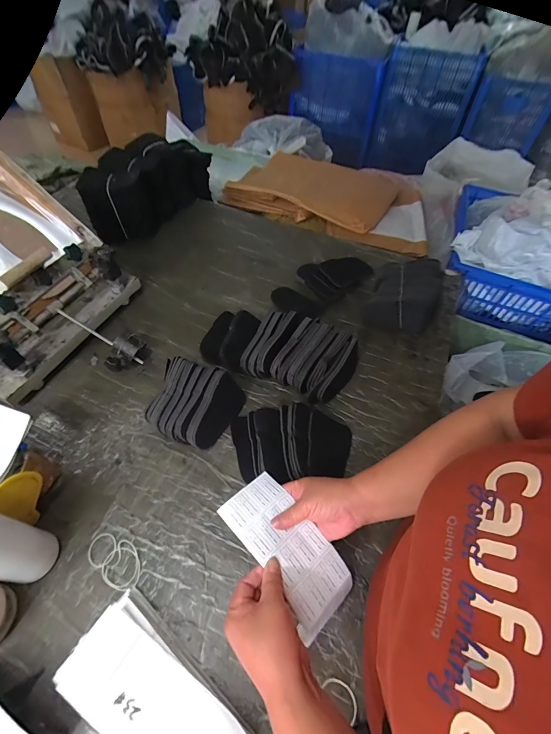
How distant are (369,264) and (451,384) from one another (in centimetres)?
36.6

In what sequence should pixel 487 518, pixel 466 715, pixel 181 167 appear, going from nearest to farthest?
pixel 466 715 → pixel 487 518 → pixel 181 167

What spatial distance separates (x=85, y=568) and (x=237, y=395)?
1.120ft

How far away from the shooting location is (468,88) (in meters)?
1.52

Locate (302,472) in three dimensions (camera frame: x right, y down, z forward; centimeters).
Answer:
(4.1, 16.0, 49.7)

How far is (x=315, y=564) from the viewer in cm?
40.0

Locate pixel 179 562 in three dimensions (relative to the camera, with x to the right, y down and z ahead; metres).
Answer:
(-0.140, 0.284, 0.478)

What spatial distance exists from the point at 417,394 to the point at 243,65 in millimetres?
2181

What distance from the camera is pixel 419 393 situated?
65.1cm

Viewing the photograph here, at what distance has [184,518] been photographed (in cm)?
51.5

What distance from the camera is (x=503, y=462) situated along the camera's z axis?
24.3 centimetres

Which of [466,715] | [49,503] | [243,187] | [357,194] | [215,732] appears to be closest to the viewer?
[466,715]

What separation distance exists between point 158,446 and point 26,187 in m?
0.57

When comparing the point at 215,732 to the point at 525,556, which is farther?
the point at 215,732

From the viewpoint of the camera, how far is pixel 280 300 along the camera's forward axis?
79.8 cm

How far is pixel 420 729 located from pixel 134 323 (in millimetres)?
744

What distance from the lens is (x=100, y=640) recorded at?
39.7 cm

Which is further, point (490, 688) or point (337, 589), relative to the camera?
point (337, 589)

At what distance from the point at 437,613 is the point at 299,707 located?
17.0 centimetres

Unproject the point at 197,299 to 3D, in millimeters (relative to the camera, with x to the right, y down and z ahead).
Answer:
(-189, -164, 798)

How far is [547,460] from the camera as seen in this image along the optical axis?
0.719 feet

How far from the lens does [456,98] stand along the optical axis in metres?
1.56

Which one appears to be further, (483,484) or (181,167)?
(181,167)
